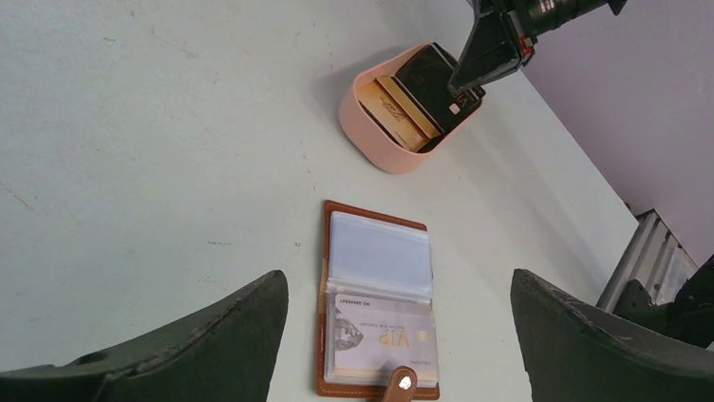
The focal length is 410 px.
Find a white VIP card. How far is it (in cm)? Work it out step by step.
Location: (382, 328)
Opposite edges: (379, 378), (387, 300)
Size in pixels = √((387 - 379)² + (378 - 300)²) = 78 px
Real size ≈ 5.9 cm
Depth = focal length × real size / size in pixels = 410 × 5.9 / 78 = 31.0 cm
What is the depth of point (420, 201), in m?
0.411
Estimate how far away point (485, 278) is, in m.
0.414
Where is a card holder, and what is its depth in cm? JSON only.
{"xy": [331, 390], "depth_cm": 27.8}
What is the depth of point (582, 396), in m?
0.091
